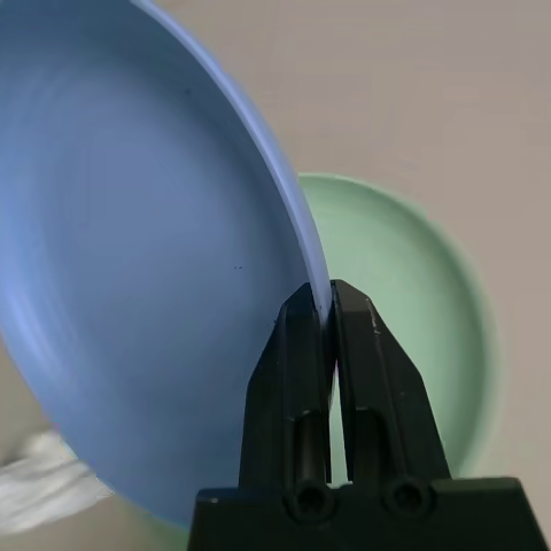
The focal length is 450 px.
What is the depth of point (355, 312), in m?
0.107
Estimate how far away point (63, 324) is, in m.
0.193
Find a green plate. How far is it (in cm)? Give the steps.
Pixel: (381, 243)
Endpoints: (339, 176), (489, 417)
Size in the image = sqrt((489 - 339)^2 + (417 - 176)^2) = 284 px
Actual size: about 14.7 cm
Distance = focal length * actual size / size in the image = 450 * 14.7 / 284 = 23.3 cm
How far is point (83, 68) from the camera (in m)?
0.142
